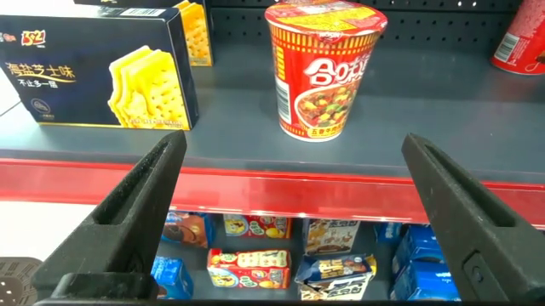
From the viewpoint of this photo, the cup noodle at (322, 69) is 203 millimeters away.
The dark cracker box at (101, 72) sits 231 millimeters from the camera.
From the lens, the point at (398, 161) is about 236 millimeters away.
